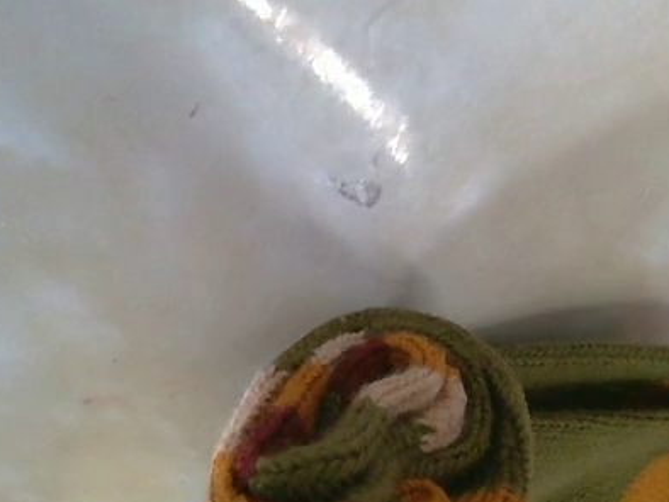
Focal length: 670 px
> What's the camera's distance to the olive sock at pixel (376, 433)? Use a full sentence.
By my estimate, the olive sock at pixel (376, 433) is 3.0 inches from the camera.
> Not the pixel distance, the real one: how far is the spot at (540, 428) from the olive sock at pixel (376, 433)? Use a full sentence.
A string stretched from the spot at (540, 428) to the olive sock at pixel (376, 433) would measure 1.8 inches.
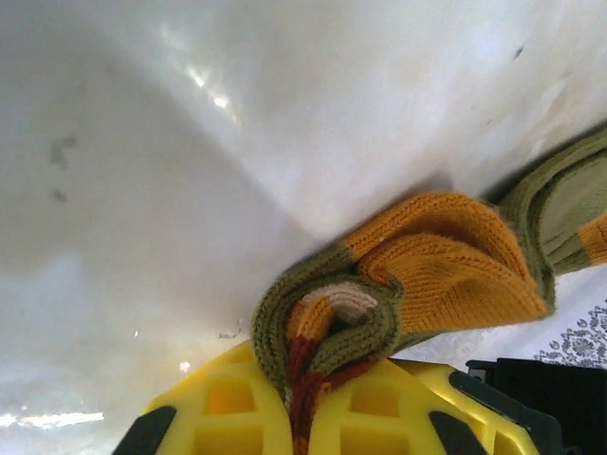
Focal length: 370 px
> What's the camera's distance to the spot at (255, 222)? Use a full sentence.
By my estimate, the spot at (255, 222) is 2.5 inches from the camera.
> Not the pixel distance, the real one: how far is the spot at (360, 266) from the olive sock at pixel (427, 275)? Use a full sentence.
A string stretched from the spot at (360, 266) to the olive sock at pixel (427, 275) would measure 0.7 inches.
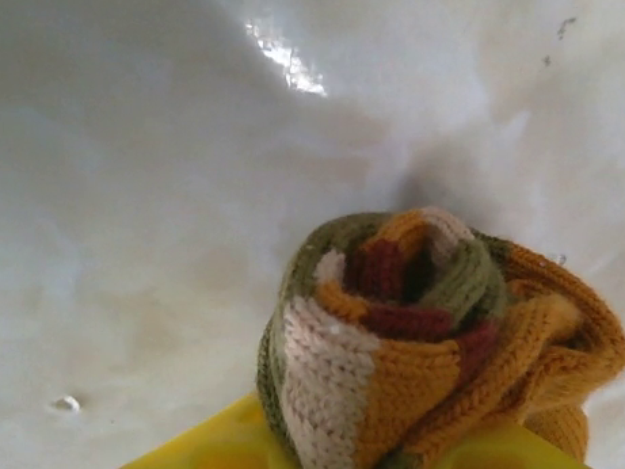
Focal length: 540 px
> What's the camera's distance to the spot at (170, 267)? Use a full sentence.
By my estimate, the spot at (170, 267) is 3.4 inches from the camera.
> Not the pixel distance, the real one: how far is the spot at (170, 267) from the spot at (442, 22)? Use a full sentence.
A string stretched from the spot at (170, 267) to the spot at (442, 22) would measure 2.2 inches.
